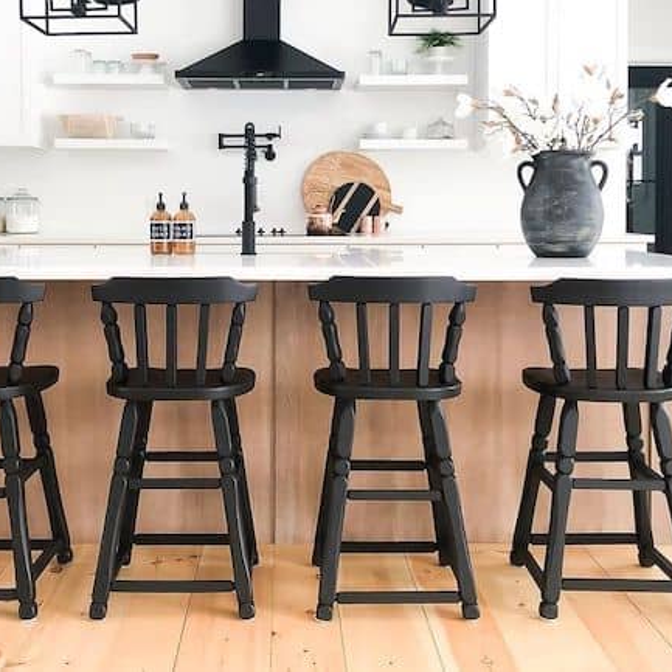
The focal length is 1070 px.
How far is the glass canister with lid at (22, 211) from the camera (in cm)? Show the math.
Edge pixels: (22, 189), (22, 234)
Physical size ~ 25.8 cm
Size in pixels = 234 - 189 = 45 px
Distance = focal length * physical size / size in pixels = 1070 * 25.8 / 45 = 613.5 cm
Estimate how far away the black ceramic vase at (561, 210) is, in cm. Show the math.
Edge pixels: (561, 150), (561, 258)
Physical size ~ 35.0 cm
Size in pixels = 258 - 150 = 108 px
Distance = focal length * physical size / size in pixels = 1070 * 35.0 / 108 = 346.8 cm
